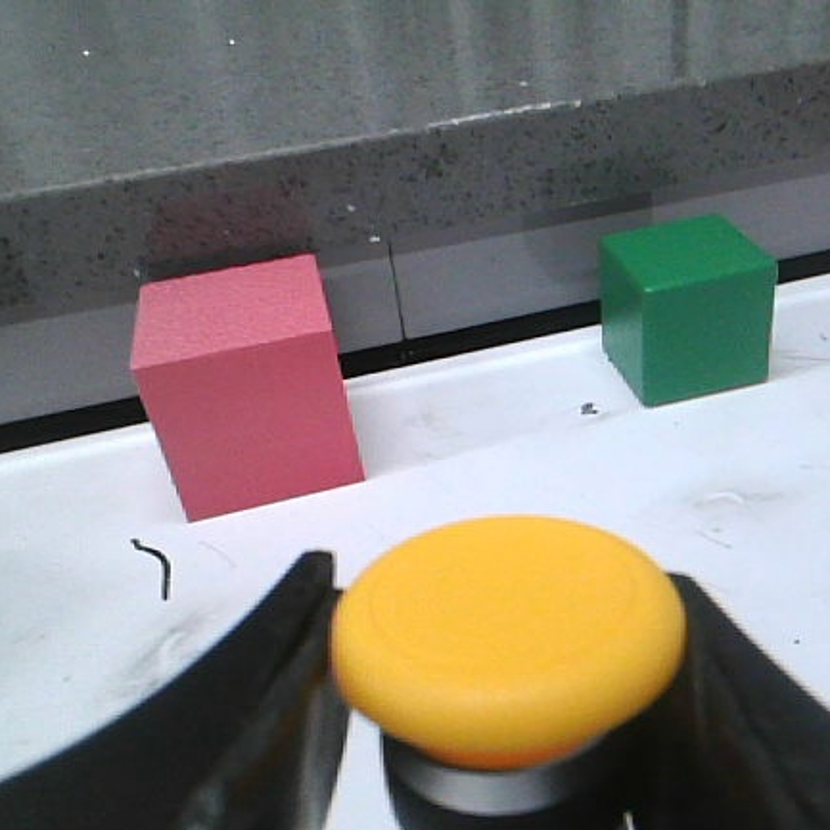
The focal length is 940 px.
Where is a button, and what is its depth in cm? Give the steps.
Position in the image: (501, 641)
Opposite edges: (337, 683), (679, 598)
Apparent size = √((679 − 337)² + (683 − 598)²) = 352 px
Physical size ≈ 3.7 cm
Distance = focal length × physical size ÷ apparent size = 940 × 3.7 ÷ 352 = 9.9 cm
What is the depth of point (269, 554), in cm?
29.2
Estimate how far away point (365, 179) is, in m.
0.333
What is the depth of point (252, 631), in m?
0.095
